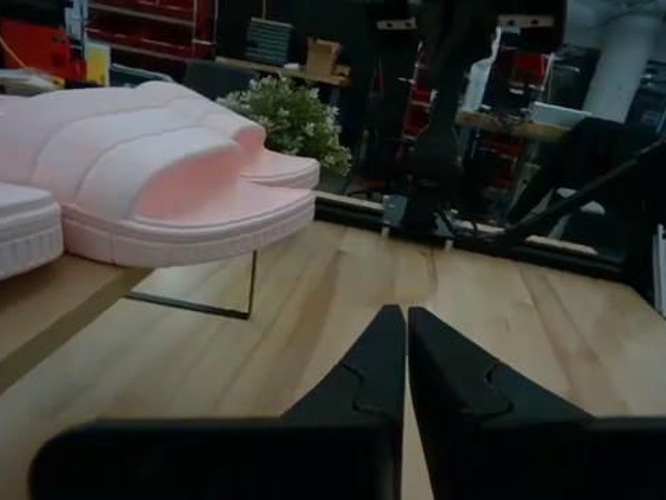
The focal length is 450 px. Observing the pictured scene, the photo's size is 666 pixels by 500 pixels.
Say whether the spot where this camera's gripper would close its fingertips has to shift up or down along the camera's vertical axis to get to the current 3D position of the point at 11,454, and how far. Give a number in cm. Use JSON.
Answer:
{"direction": "down", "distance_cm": 10.1}

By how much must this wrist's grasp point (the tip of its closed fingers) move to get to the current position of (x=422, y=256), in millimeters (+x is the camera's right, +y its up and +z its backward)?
(123, 10, -589)

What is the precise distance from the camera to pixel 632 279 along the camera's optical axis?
71.1 cm

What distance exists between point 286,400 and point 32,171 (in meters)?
0.233

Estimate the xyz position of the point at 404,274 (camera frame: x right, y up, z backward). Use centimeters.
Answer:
(9.9, -3.4, -61.4)

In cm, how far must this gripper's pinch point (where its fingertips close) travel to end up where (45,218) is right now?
14.3

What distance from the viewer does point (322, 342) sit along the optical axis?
43.2cm

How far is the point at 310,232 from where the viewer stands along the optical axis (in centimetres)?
71.7

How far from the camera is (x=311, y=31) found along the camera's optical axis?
5.149 m

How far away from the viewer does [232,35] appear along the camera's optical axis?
523.4 centimetres

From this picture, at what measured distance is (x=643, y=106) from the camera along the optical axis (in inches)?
182.69

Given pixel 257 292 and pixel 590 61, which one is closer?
pixel 257 292

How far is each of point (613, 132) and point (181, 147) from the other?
2.468 meters

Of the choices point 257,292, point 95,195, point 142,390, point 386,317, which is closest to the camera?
point 386,317

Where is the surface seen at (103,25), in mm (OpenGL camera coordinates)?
(-2527, 2478, -5146)

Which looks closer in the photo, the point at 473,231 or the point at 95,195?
the point at 95,195

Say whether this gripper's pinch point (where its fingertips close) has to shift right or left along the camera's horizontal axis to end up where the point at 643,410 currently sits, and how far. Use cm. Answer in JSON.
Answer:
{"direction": "right", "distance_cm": 27.5}

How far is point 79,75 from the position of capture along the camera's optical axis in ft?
8.929

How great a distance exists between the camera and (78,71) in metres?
2.739

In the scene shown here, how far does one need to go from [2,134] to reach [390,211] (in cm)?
64.9

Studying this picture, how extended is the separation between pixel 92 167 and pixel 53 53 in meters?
3.085

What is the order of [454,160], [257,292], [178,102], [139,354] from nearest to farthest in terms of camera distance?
[178,102] → [139,354] → [257,292] → [454,160]

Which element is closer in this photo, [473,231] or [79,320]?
[79,320]

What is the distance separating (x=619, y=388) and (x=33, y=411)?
50.1 centimetres

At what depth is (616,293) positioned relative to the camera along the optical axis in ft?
2.205

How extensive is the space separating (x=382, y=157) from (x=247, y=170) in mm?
4584

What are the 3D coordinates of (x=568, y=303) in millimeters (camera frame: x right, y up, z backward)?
(331, -75, -607)
